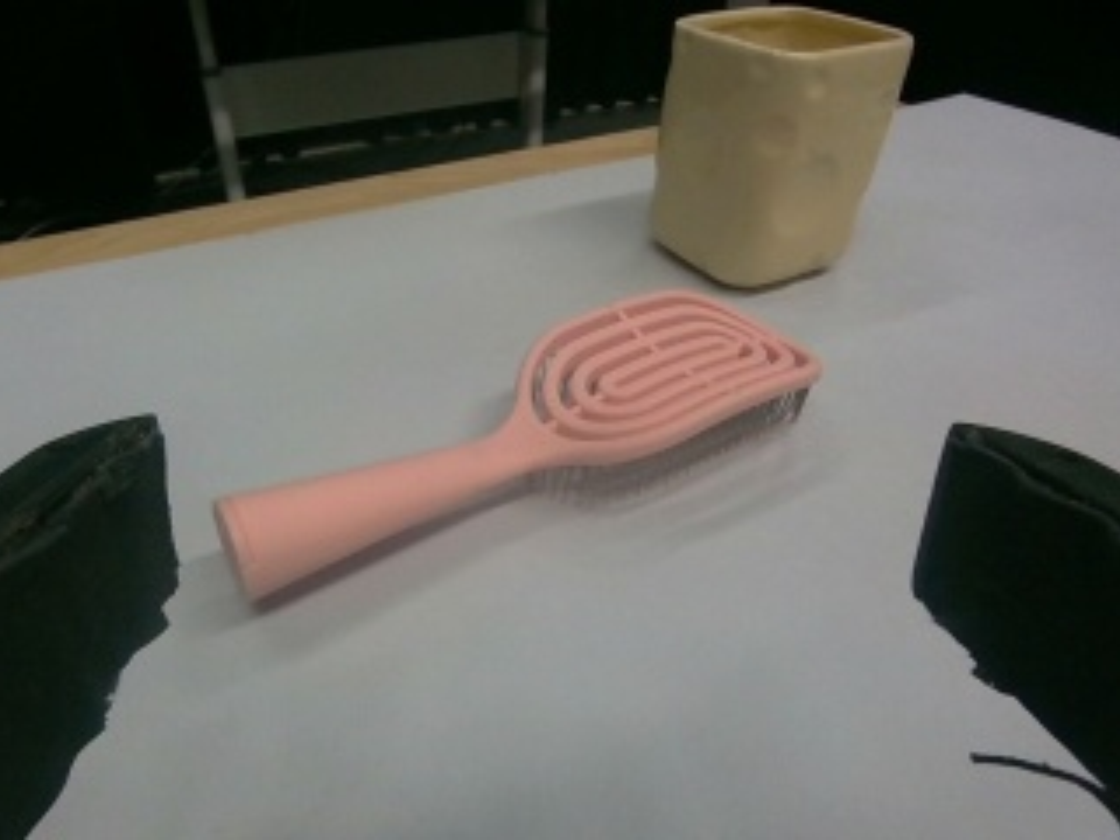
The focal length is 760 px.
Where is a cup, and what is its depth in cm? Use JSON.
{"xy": [785, 82], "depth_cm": 30.8}
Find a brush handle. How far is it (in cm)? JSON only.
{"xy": [295, 526], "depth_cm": 21.1}
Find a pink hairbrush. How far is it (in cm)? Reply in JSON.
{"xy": [656, 376], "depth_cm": 26.5}
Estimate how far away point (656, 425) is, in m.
0.24
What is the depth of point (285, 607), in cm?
22.8
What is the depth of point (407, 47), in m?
1.69
